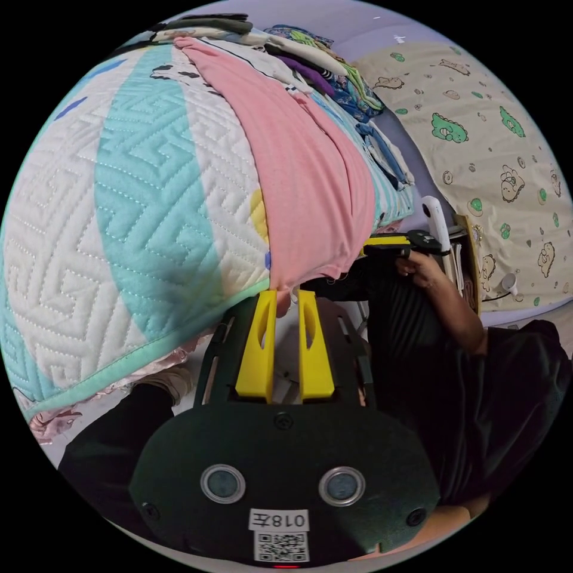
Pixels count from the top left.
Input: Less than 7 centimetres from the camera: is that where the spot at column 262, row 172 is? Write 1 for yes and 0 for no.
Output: 0
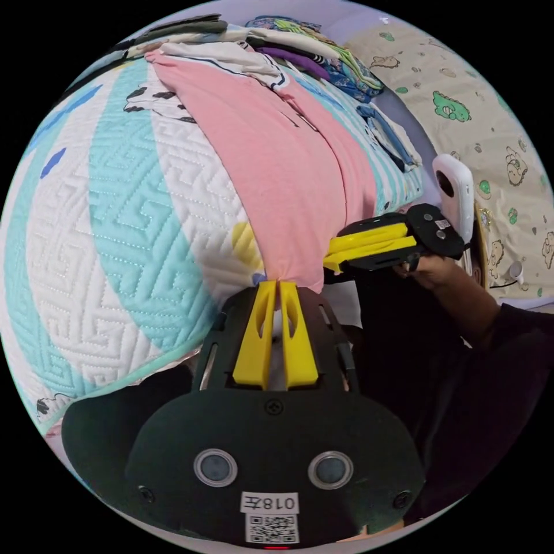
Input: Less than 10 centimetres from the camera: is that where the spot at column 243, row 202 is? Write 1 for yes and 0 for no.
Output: 0
